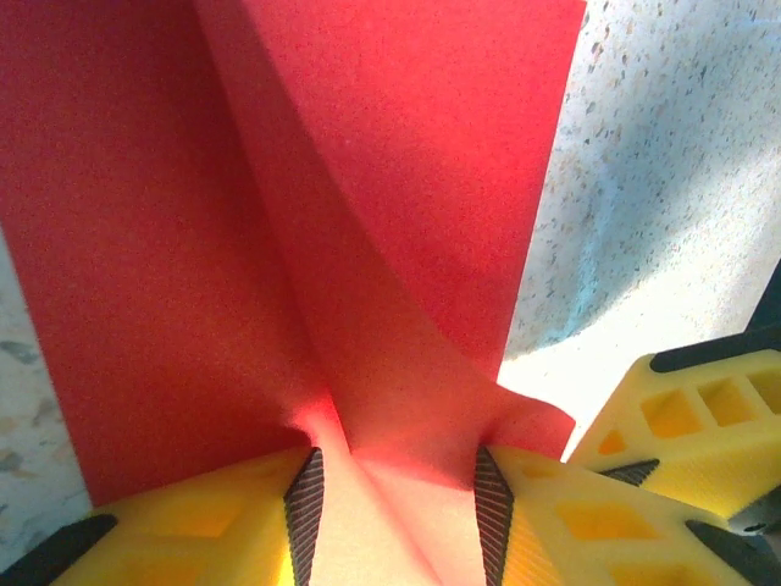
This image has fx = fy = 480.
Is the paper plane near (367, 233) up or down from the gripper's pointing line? Move the gripper up.
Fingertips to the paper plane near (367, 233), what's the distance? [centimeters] That's about 4.6 centimeters.
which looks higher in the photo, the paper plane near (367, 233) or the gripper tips The paper plane near (367, 233) is higher in the photo.
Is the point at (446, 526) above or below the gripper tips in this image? The point at (446, 526) appears below the gripper tips in the image.
